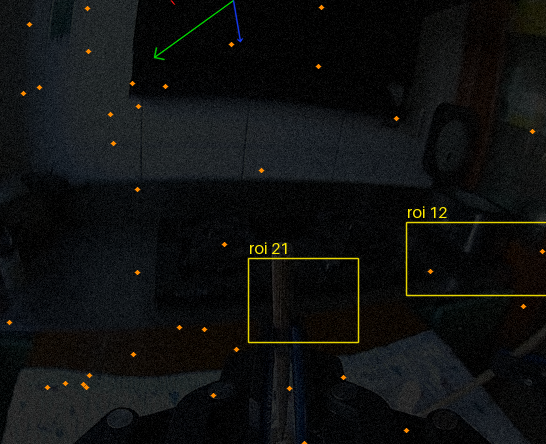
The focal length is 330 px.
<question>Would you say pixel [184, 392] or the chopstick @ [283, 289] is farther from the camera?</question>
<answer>pixel [184, 392]</answer>
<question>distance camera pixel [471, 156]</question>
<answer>about 1.110 m</answer>
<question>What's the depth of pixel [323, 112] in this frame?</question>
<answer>about 1.047 m</answer>
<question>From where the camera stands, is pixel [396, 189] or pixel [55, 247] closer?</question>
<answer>pixel [55, 247]</answer>
